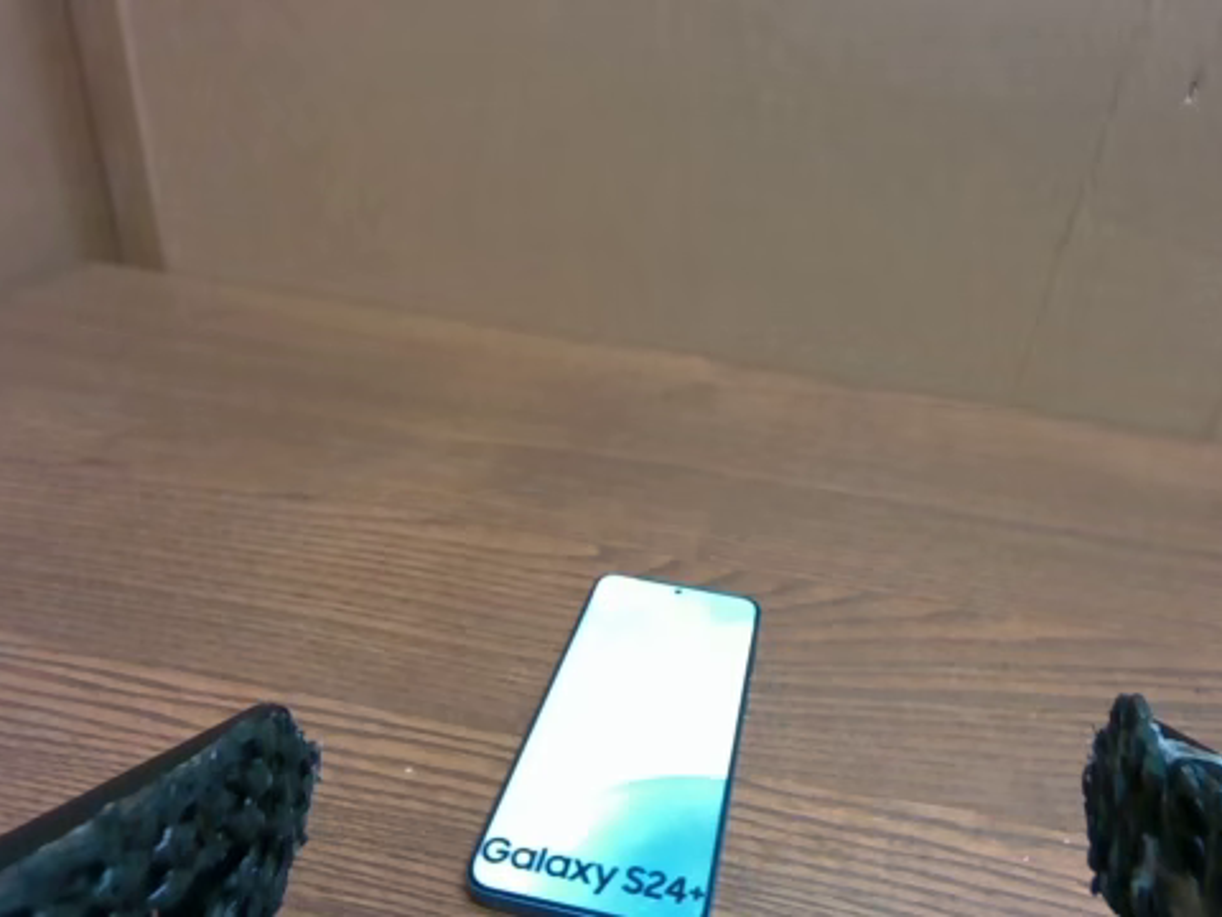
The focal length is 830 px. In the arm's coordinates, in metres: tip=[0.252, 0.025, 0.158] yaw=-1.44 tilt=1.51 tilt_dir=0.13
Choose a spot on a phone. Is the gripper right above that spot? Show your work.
Phone: at (599, 841)
Spot straight below the gripper: below the picture
Gap right in the picture ≈ -0.014 m
Gap up in the picture ≈ 0.101 m
Picture right, in the arm's axes = (cos(yaw), sin(yaw)) = (cos(-1.44), sin(-1.44)) = (0.130, -0.991)
Picture up, in the arm's axes = (-sin(yaw), cos(yaw)) = (0.991, 0.130)
Move = gap right × picture right + gap up × picture up = -0.014 × (0.130, -0.991) + 0.101 × (0.991, 0.130) = (0.098, 0.027) m
Target = tip + move = (0.252, 0.025) + (0.098, 0.027) = (0.350, 0.052) m
Length of the move = √(0.098² + 0.027²) = 0.102 m
Lined up (within 0.02 m)? 0.102 ≥ 0.02, so no
